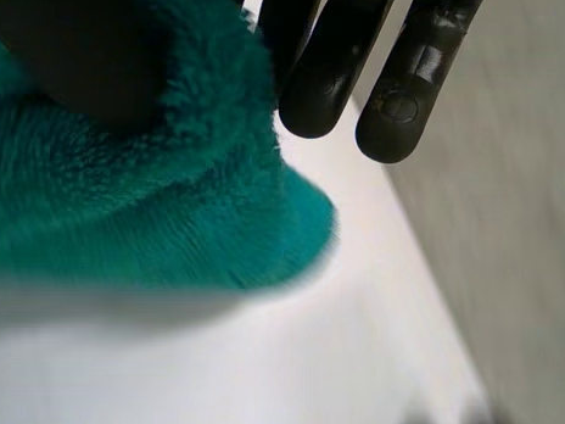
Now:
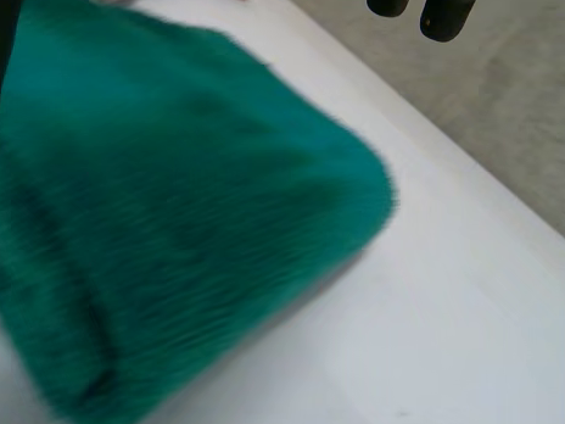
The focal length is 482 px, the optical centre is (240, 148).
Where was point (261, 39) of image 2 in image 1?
out of view
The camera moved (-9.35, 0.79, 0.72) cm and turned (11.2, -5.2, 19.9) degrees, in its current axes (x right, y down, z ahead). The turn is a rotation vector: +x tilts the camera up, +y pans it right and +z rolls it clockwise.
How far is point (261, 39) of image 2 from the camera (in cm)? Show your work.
Same point in image 1: out of view, so can't triangulate
Estimated depth ≈ 52.4 cm
